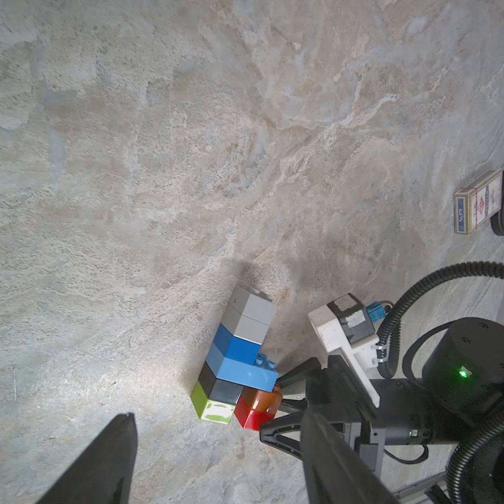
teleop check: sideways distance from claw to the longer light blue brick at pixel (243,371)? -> 0.8 in right.
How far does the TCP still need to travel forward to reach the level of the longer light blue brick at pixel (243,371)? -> 5.0 in.
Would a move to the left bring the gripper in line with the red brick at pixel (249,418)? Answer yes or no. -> No.
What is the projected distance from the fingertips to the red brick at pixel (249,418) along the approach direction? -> 4.5 in.
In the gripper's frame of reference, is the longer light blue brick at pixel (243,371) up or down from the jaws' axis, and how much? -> 4.3 in down.
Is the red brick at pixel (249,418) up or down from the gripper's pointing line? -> Down.
